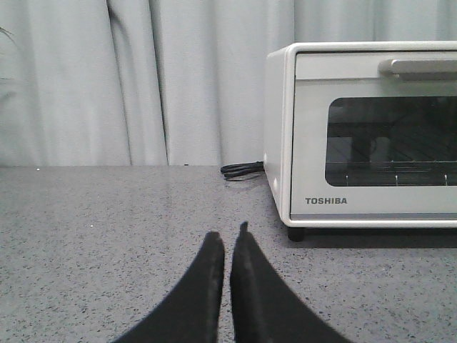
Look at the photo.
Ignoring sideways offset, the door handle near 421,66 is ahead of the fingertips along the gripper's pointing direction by 200 millimeters.
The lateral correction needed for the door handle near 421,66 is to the right.
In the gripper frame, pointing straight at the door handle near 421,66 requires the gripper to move up.
